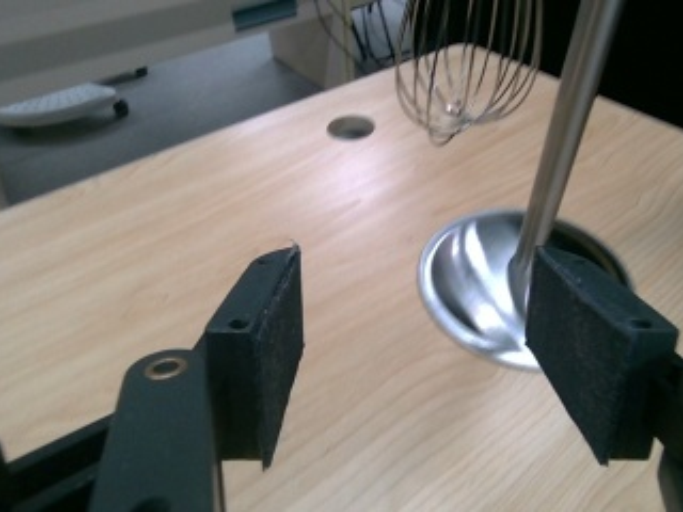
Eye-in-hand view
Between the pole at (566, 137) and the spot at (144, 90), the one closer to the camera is the pole at (566, 137).
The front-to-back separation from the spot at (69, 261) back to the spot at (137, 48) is 36.1 in.
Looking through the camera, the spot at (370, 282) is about 13.0 in away.
